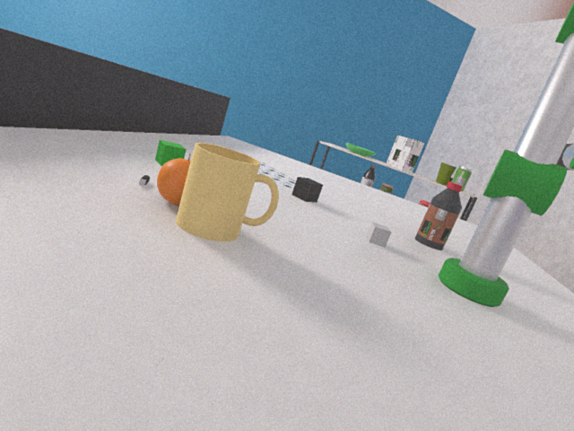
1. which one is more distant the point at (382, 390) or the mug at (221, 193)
mug at (221, 193)
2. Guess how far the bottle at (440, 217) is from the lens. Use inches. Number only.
30.3
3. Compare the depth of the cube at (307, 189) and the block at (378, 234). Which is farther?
cube
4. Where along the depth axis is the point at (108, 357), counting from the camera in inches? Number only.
8.8
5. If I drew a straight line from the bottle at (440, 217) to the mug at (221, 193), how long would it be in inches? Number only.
20.8
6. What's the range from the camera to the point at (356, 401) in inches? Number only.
10.1
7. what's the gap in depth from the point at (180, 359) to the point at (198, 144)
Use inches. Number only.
8.3
